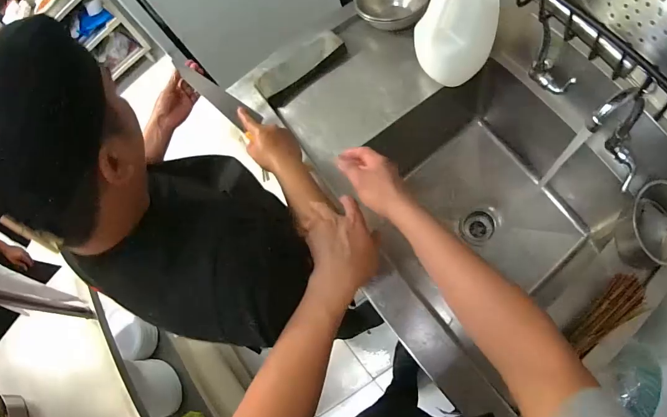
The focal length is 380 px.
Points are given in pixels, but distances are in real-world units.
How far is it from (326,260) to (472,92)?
71.8 cm

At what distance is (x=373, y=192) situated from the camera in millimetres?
511

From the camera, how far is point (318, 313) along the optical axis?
1.369 feet

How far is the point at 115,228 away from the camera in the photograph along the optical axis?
0.354 m

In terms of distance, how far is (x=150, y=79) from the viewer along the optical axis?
1.827 meters

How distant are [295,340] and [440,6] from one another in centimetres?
57.0

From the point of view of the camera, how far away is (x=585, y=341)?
505 mm

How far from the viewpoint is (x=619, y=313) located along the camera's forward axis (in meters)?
0.503

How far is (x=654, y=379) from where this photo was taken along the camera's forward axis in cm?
63.6

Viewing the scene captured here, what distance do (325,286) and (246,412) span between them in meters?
0.172

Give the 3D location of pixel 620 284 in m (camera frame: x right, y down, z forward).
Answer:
(0.504, 0.146, 0.529)

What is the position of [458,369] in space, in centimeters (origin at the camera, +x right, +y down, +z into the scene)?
(20.8, 28.1, 59.1)

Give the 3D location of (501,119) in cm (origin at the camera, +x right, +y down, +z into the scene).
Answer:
(44.2, -23.2, 92.2)

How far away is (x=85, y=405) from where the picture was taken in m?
0.687

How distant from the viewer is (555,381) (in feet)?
0.885
